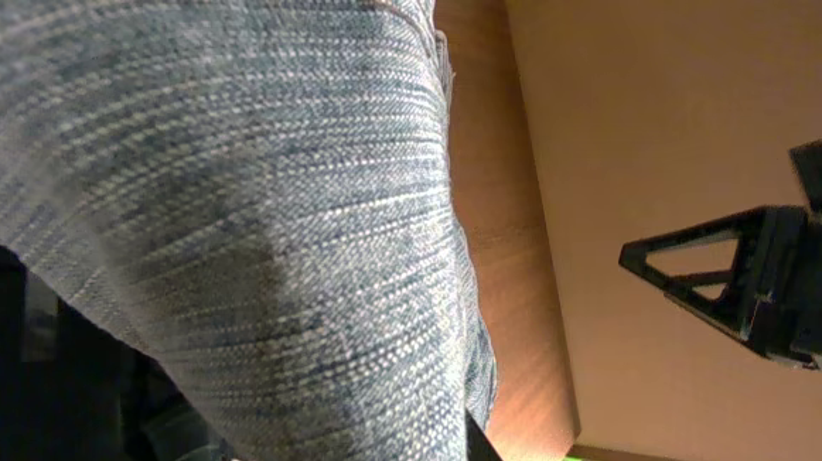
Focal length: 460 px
Along the gripper frame's vertical axis, how far is the denim from where the gripper points? Roughly is fine.
Estimate: 2 inches up.
How far do I need to slide sideways to line up with the denim? Roughly is fine.
Estimate: 1 inch to the left.
